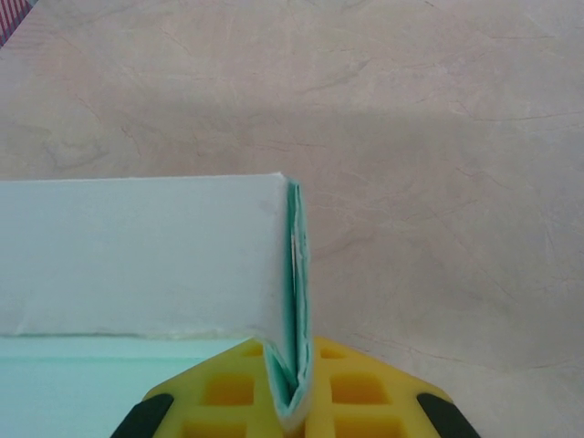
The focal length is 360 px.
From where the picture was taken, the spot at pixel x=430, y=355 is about 18.0 cm away.
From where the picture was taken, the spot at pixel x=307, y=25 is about 31.0 cm away.
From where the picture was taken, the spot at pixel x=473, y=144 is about 21.7 cm away.
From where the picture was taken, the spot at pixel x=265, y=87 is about 29.6 cm away.
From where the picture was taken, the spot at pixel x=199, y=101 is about 31.7 cm away.
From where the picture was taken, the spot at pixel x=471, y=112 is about 22.6 cm away.
